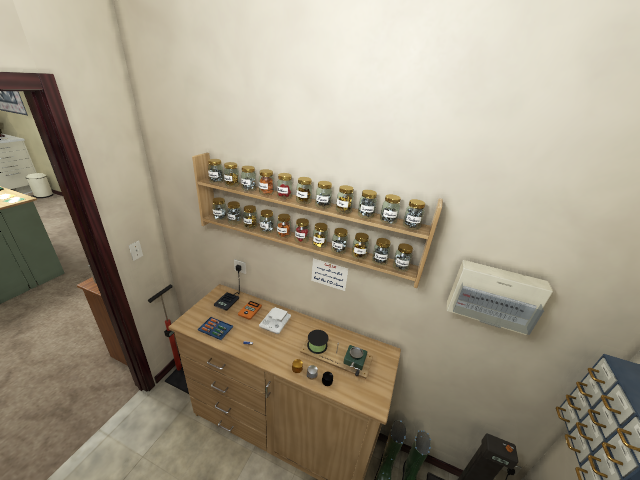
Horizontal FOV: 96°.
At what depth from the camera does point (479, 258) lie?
121.7 cm

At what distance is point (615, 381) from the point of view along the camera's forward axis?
3.313ft

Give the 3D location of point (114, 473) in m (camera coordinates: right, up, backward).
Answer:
(-1.241, -1.410, -1.740)

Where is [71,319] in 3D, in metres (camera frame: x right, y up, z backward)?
(-2.353, -0.753, -2.729)

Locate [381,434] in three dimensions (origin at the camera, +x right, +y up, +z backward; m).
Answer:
(0.423, -1.337, -1.981)

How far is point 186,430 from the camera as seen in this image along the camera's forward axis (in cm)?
197.6

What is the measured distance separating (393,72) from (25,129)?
6.31 m

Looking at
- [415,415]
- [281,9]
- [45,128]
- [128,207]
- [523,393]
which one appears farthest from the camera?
[415,415]

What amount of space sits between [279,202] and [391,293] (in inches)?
28.30

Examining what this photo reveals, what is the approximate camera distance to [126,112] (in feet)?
5.02

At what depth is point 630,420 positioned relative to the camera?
91.4 centimetres

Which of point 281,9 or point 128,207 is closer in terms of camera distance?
point 281,9

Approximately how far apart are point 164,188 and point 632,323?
7.642 feet

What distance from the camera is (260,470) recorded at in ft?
5.94

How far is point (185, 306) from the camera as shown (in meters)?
2.24

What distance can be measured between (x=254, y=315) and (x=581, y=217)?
1581mm

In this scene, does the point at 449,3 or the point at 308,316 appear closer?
the point at 449,3

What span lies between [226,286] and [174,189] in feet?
2.27

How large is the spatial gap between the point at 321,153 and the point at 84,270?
353.6 centimetres

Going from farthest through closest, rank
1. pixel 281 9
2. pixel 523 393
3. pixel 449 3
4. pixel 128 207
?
1. pixel 128 207
2. pixel 523 393
3. pixel 281 9
4. pixel 449 3

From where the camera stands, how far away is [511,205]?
1.09 metres

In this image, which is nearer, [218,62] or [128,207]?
[218,62]

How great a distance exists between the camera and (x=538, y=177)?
3.333 feet
